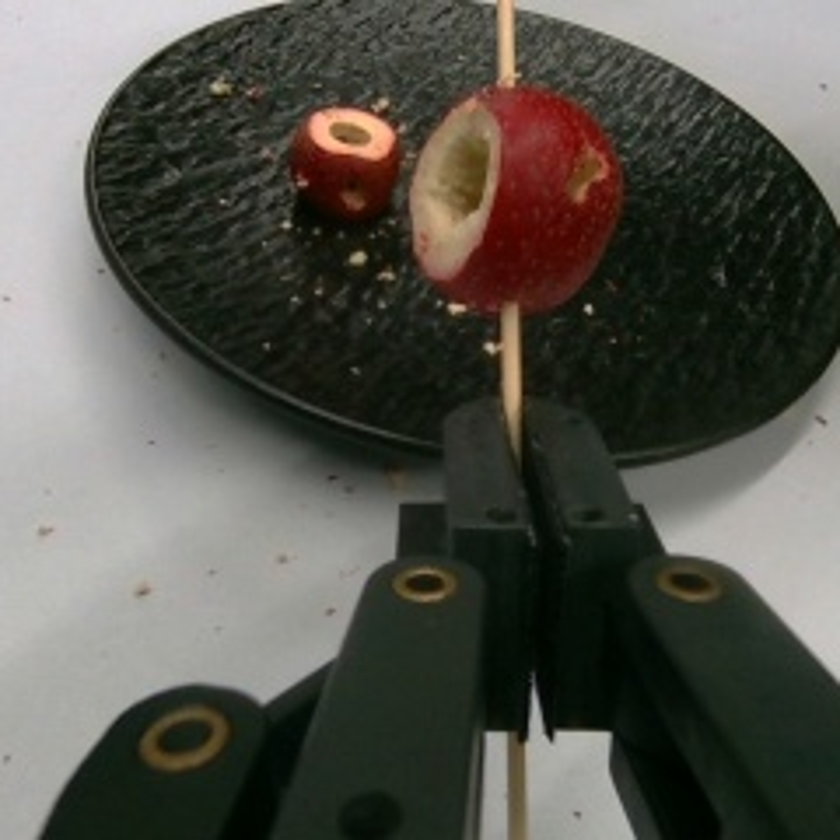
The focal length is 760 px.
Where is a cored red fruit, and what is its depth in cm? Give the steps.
Pixel: (519, 183)
Edges: (516, 89), (516, 302)
Span in pixels = 302 − 89 = 213 px
True span ≈ 2.4 cm
Depth = focal length × true span / span in pixels = 760 × 2.4 / 213 = 8.6 cm
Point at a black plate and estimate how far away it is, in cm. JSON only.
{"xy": [694, 341], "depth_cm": 19.2}
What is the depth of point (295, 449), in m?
0.171
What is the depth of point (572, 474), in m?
0.084
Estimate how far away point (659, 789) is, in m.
0.067
